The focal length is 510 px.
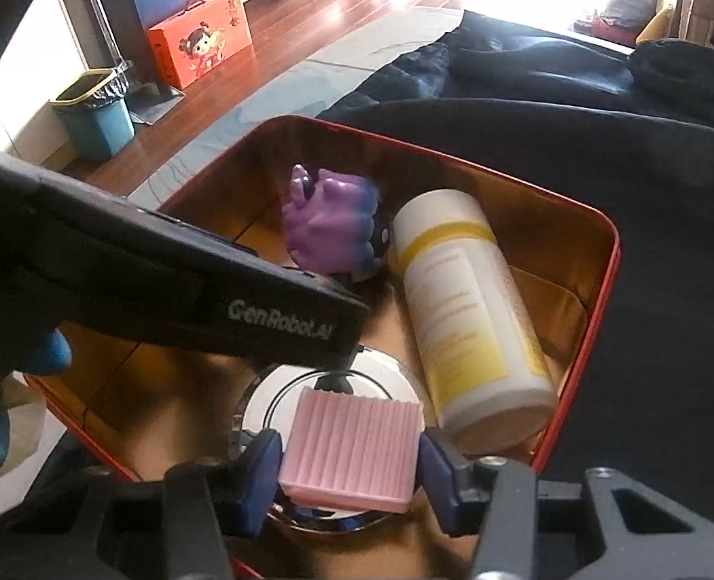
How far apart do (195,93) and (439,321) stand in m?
2.04

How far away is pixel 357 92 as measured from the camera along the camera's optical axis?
38.1 centimetres

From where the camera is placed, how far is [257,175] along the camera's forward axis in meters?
0.26

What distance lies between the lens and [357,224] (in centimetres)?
21.4

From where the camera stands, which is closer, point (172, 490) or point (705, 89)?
point (172, 490)

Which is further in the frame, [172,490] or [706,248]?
[706,248]

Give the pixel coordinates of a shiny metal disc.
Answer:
(274, 396)

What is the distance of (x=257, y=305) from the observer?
100 mm

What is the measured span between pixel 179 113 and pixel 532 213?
6.271 feet

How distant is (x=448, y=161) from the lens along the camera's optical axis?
220 millimetres

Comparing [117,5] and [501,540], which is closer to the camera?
[501,540]

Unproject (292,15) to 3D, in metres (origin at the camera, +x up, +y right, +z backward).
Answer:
(1.488, -0.340, -2.438)

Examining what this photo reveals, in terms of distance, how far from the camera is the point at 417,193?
240mm

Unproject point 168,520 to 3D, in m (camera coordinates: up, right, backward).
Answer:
(-0.036, -0.030, -0.070)

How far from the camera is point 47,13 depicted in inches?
54.45

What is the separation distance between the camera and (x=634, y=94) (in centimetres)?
35.7

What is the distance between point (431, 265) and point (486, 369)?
52 millimetres

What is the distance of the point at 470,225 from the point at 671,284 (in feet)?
0.43

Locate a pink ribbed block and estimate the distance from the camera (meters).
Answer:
[352,447], 0.129 meters
